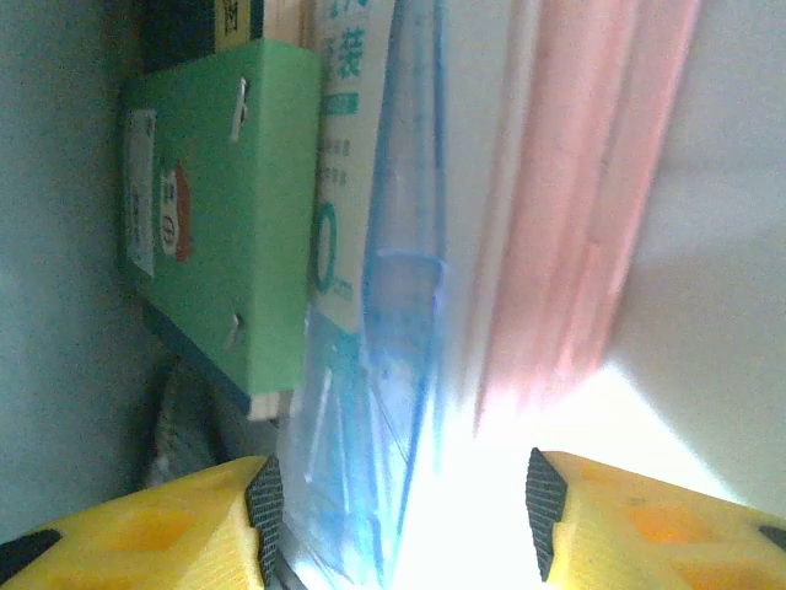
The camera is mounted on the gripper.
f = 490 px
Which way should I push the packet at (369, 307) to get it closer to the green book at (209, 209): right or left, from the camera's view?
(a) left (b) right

a

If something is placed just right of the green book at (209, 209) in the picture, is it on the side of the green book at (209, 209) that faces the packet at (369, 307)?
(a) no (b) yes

b

